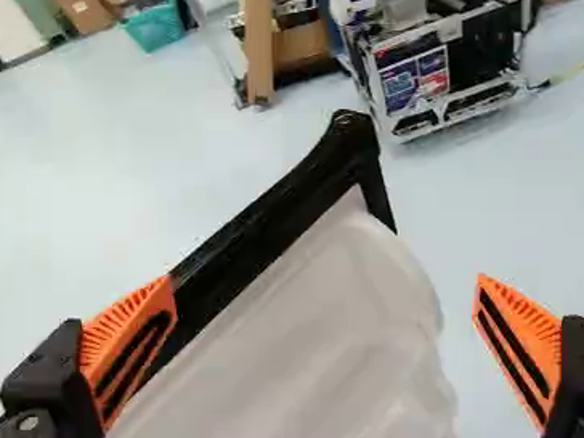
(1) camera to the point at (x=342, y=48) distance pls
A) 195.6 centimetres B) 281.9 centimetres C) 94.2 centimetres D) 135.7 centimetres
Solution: A
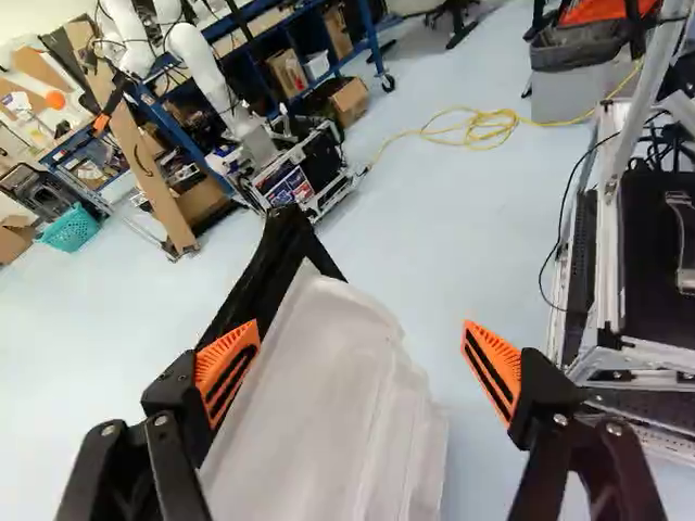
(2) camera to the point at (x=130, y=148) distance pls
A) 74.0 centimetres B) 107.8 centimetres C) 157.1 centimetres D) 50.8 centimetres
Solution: C
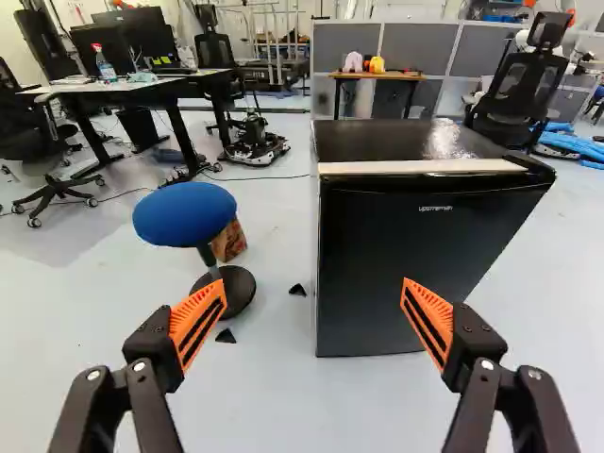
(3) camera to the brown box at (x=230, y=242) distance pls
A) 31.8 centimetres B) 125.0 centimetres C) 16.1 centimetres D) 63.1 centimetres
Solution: B
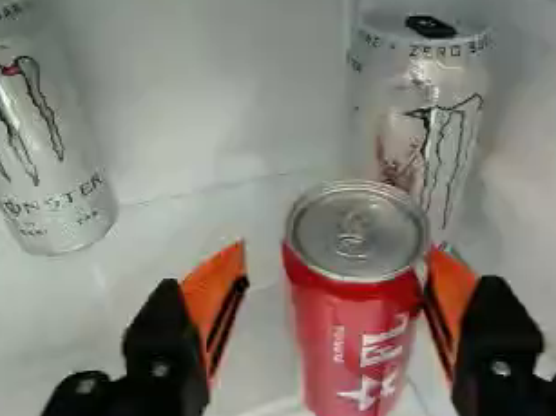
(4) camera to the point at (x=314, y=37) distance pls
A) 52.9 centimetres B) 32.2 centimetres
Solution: B
